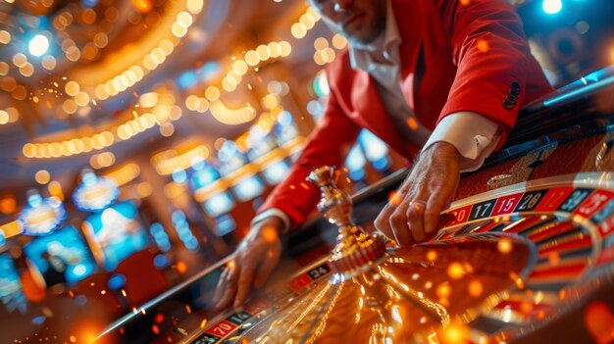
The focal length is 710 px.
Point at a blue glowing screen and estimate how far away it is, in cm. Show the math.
Position in the image: (62, 254)
Edge pixels: (26, 244), (95, 265)
Apparent size = sqrt((95 - 26)^2 + (265 - 244)^2) = 72 px
True size ≈ 50.0 cm
Distance = focal length * true size / apparent size = 710 * 50.0 / 72 = 493.1 cm
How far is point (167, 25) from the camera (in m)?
3.80
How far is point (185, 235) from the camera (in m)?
5.67
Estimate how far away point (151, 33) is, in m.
3.88
